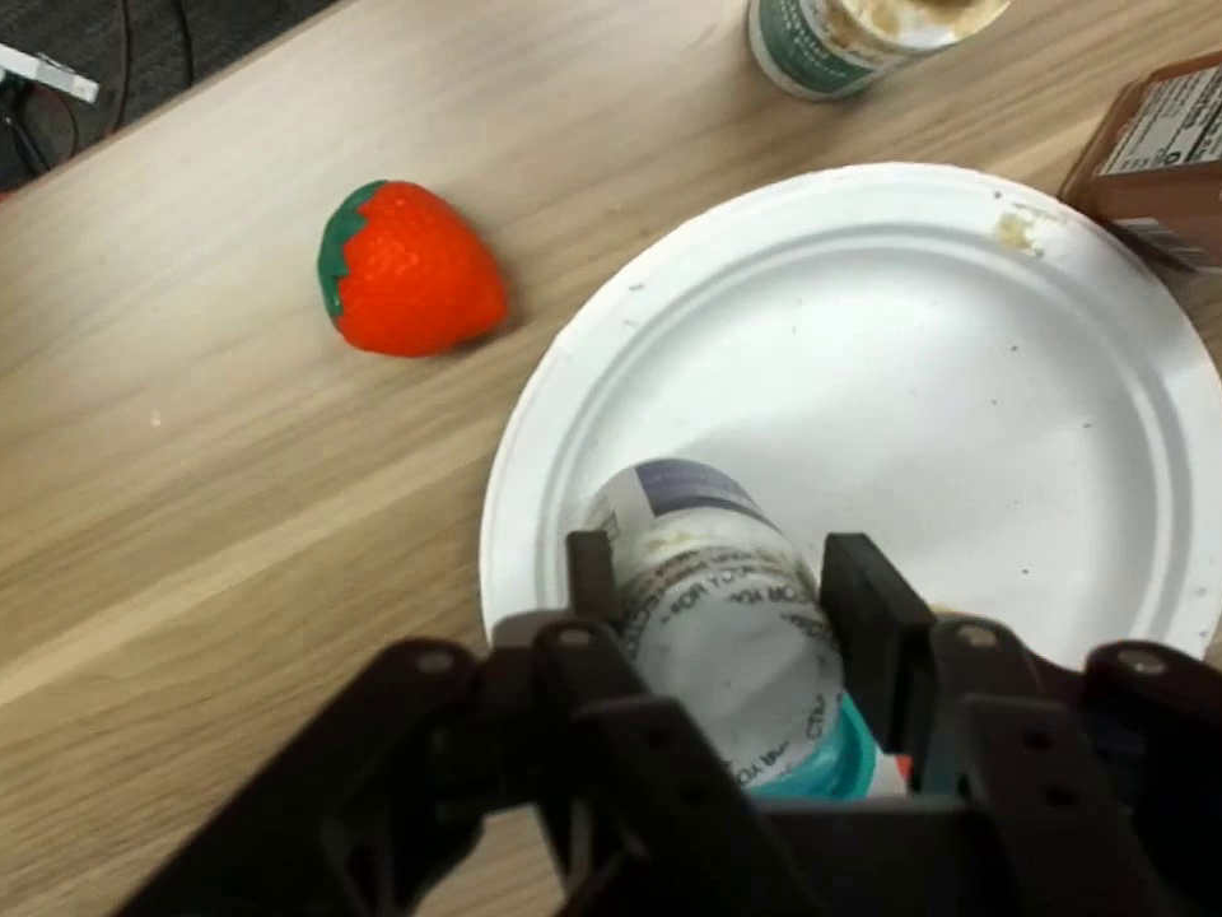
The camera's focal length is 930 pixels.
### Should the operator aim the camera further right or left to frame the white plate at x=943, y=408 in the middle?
right

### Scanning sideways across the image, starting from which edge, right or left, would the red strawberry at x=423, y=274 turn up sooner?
left

